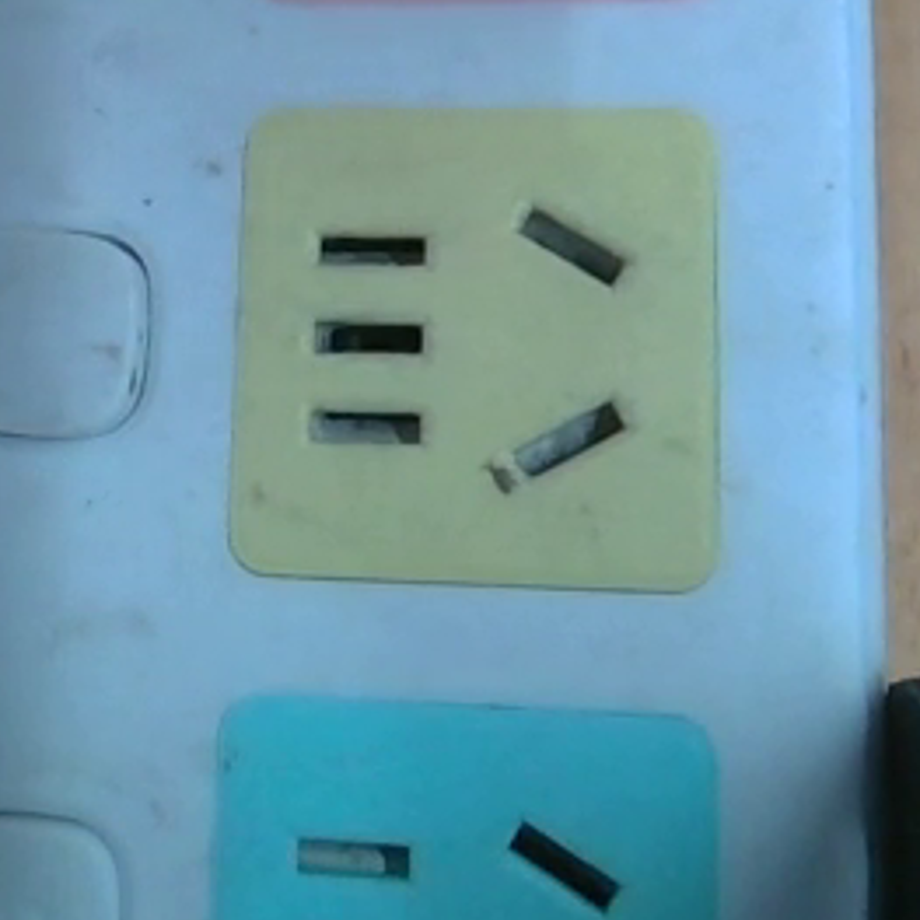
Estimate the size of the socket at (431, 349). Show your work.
Real size ≈ 3.3 cm
Opposite edges: (239, 349), (715, 349)
Apparent size = 715 - 239 = 476 px
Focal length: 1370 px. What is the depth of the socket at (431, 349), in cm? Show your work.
Depth = focal length * real size / apparent size = 1370 * 3.3 / 476 = 9.5 cm
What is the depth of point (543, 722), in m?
0.09
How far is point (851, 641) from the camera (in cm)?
9.0
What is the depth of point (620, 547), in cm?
9.2
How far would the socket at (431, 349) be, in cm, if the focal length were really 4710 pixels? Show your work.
Depth = focal length * real size / apparent size = 4710 * 3.3 / 476 = 32.7 cm
